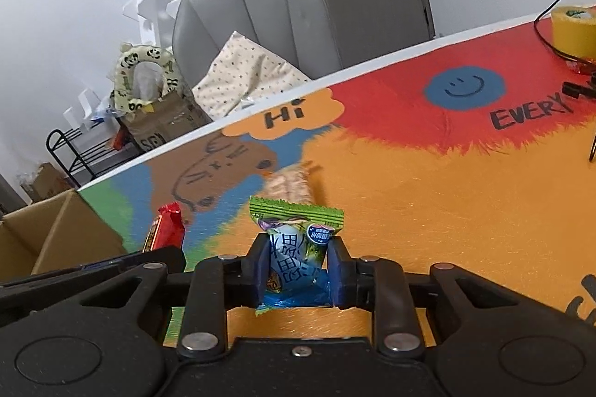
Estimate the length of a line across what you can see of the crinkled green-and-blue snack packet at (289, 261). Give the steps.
True size ≈ 4.5 cm
Edges: (283, 307), (297, 203)
Apparent size = √((297 − 283)² + (307 − 203)²) = 105 px
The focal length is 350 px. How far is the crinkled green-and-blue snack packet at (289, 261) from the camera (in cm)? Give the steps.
Distance = focal length × true size ÷ apparent size = 350 × 4.5 ÷ 105 = 15.0 cm
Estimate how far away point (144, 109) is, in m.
1.576
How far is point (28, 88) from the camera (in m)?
1.689
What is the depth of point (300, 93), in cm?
45.4
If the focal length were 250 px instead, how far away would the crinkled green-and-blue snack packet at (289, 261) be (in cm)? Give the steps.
Distance = focal length × true size ÷ apparent size = 250 × 4.5 ÷ 105 = 10.7 cm
